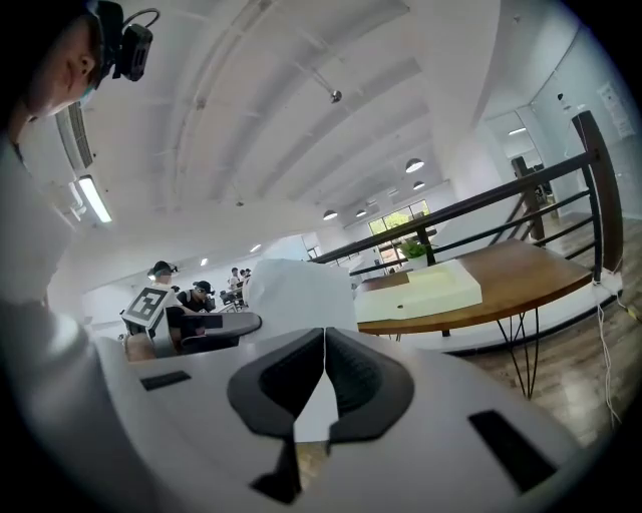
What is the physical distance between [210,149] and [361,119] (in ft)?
10.904

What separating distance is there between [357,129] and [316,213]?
333.7 centimetres

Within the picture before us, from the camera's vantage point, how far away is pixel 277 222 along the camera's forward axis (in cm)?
500.7

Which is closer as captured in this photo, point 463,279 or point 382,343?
point 382,343

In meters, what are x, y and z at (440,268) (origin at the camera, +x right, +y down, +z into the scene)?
(0.536, 0.055, 0.596)

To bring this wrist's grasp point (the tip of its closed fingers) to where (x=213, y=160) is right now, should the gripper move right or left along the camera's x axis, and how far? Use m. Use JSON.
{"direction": "left", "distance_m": 2.319}

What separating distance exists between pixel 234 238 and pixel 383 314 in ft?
15.699

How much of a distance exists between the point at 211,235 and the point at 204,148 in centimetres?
243.9

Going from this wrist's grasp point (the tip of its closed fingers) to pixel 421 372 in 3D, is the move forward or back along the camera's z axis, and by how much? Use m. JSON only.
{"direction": "back", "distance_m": 0.058}

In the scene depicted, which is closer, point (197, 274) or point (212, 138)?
point (212, 138)

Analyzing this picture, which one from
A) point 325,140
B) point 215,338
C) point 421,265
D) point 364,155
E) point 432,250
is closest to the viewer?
point 215,338

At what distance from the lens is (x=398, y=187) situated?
557.7 cm

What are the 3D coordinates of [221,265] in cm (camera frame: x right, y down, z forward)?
(-360.6, 32.0, 476.4)

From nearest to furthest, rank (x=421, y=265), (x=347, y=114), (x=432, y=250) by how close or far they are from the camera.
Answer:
(x=421, y=265) < (x=432, y=250) < (x=347, y=114)

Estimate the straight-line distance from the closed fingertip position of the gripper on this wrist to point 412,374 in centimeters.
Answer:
7.3

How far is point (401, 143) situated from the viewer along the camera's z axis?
3.652m

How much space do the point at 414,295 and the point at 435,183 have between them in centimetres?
677.6

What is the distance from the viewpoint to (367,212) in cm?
595.7

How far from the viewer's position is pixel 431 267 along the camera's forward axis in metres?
0.628

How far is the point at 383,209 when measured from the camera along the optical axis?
5.858 m

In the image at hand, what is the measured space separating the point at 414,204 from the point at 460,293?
21.591ft

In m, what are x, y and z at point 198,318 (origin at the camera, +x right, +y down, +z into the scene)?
(-0.166, 0.082, 0.159)

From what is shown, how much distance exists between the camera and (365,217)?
6071 mm

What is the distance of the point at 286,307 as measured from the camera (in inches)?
8.37

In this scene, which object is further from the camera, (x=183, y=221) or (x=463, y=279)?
(x=183, y=221)

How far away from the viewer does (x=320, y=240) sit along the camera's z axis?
5.713 meters

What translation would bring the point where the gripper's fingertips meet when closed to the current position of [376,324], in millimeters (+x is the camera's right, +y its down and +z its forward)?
(194, 189, 391)
